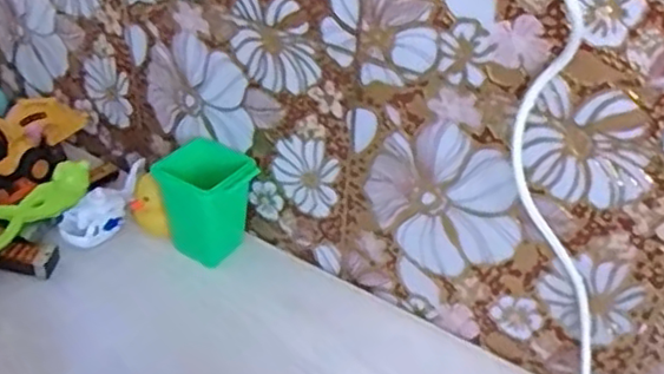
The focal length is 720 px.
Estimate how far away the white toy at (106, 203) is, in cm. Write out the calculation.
Endpoints: (60, 236), (145, 163)
Actual size ≈ 13.1 cm
Size in the image = √((145 - 60)² + (236 - 163)²) = 112 px
Distance from the camera = focal length · actual size / size in the image = 720 · 13.1 / 112 = 84.2 cm
